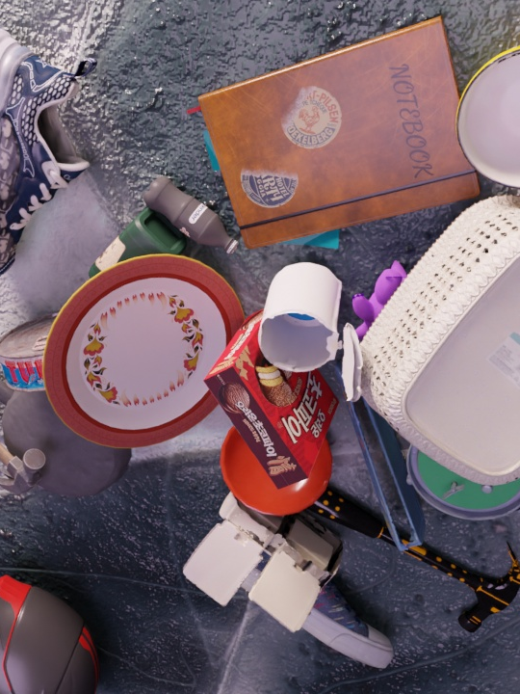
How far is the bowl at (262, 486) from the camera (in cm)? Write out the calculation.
Edge pixels: (220, 466), (332, 466)
True size across the view ≈ 12.5 cm
Size in pixels = 332 − 220 = 112 px
Focal length ≈ 880 px
Depth = focal length × true size ÷ size in pixels = 880 × 12.5 ÷ 112 = 98.2 cm
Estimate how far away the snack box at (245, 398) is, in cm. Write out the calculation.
Edge pixels: (232, 336), (316, 459)
True size across the view ≈ 15.2 cm
Size in pixels = √((316 − 232)² + (459 − 336)²) = 149 px
Depth = focal length × true size ÷ size in pixels = 880 × 15.2 ÷ 149 = 89.8 cm
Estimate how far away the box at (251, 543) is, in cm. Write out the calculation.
Edge pixels: (210, 529), (319, 595)
True size across the view ≈ 14.2 cm
Size in pixels = √((319 − 210)² + (595 − 529)²) = 127 px
Depth = focal length × true size ÷ size in pixels = 880 × 14.2 ÷ 127 = 98.4 cm
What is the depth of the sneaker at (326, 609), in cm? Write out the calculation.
Edge pixels: (256, 565), (393, 657)
True size across the view ≈ 19.8 cm
Size in pixels = √((393 − 256)² + (657 − 565)²) = 165 px
Depth = focal length × true size ÷ size in pixels = 880 × 19.8 ÷ 165 = 105.6 cm
